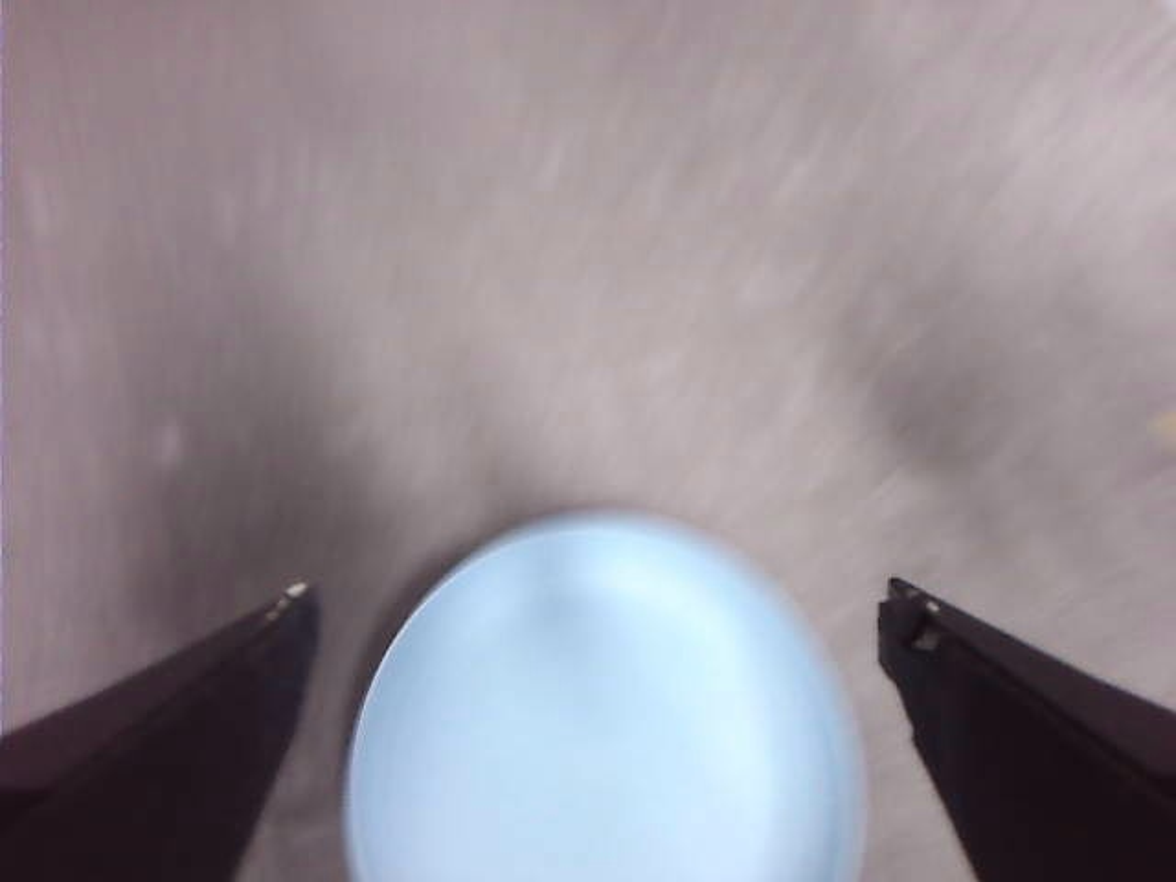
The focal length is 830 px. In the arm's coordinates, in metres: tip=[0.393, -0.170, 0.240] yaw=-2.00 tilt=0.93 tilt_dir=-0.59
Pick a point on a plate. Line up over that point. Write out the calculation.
Plate: pixel (607, 708)
Spot straight below the gripper: (476, 817)
Offset right in the picture ~ 0.051 m
Offset up in the picture ~ 0.043 m
Picture right, in the arm's axes = (cos(yaw), sin(yaw)) = (cos(-2.00), sin(-2.00)) = (-0.416, -0.909)
Picture up, in the arm's axes = (-sin(yaw), cos(yaw)) = (0.909, -0.416)
Move = offset right * picture right + offset up * picture up = 0.051 * (-0.416, -0.909) + 0.043 * (0.909, -0.416) = (0.018, -0.064) m
Goal = tip + move = (0.393, -0.170) + (0.018, -0.064) = (0.411, -0.234) m
Distance to move = sqrt(0.018**2 + (-0.064)**2) = 0.066 m
Lined up before moving (within 0.02 m)? 0.066 >= 0.02, so no
